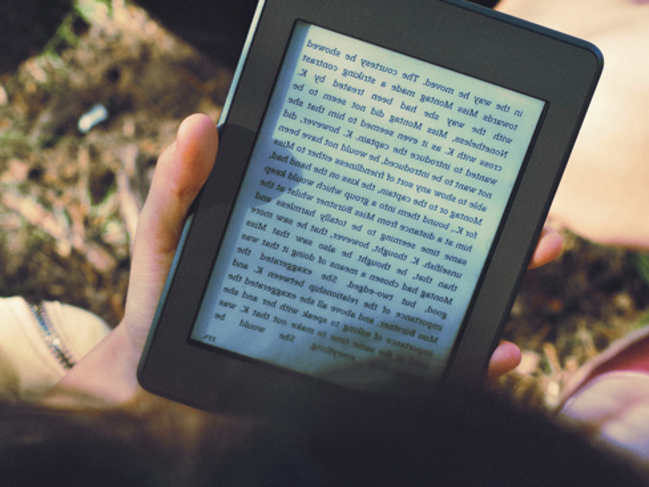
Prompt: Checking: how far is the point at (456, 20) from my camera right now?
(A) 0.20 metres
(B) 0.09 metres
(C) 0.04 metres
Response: (A)

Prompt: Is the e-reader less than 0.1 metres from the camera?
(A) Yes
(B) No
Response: (B)

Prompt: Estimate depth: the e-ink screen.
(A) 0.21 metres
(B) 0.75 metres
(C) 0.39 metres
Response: (A)

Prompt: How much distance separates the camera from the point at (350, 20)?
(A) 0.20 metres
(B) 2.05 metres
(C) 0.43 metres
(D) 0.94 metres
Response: (A)

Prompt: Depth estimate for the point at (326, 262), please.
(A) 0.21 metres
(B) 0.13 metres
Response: (A)

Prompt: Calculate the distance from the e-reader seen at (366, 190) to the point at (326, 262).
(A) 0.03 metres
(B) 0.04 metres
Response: (A)

